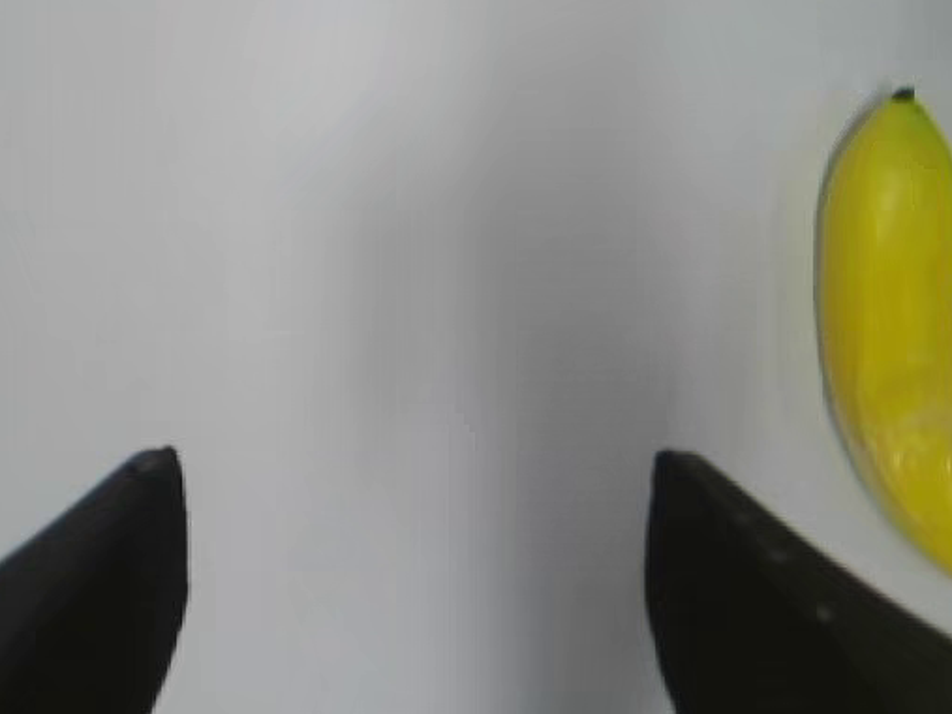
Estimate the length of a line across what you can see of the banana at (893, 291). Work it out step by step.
Real span ≈ 13.6 cm
Opposite edges: (870, 108), (927, 557)
Apparent span = √((927 - 870)² + (557 - 108)²) = 453 px
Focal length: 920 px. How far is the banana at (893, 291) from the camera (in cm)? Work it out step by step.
Distance = focal length × real span / apparent span = 920 × 13.6 / 453 = 27.6 cm
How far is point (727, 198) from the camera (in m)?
0.28
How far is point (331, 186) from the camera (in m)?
0.29
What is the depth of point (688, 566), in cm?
10.4
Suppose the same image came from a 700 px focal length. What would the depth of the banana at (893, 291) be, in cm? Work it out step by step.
Distance = focal length × real span / apparent span = 700 × 13.6 / 453 = 21.0 cm
